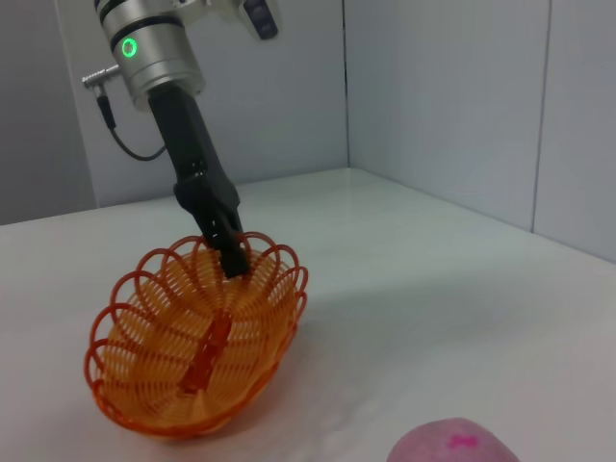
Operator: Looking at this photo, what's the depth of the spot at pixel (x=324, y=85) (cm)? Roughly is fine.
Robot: Roughly 92 cm.
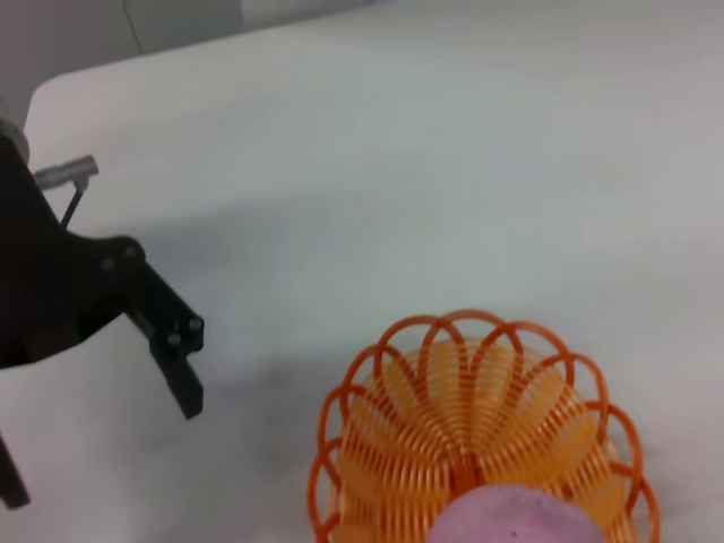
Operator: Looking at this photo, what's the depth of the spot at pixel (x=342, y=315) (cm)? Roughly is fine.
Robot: Roughly 39 cm.
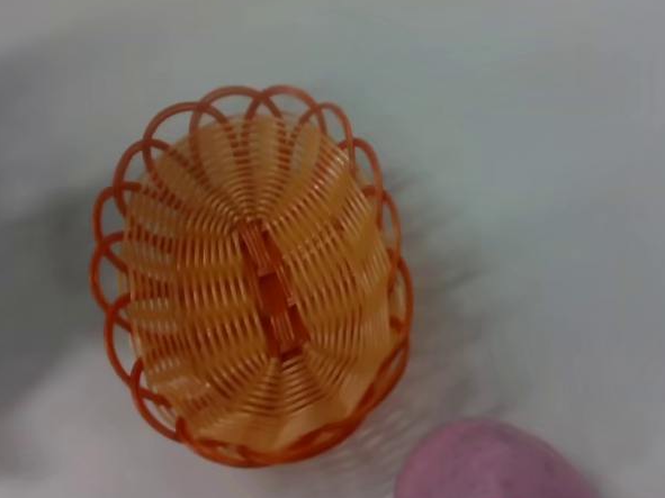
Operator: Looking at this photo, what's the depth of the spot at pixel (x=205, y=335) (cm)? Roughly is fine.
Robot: Roughly 29 cm.
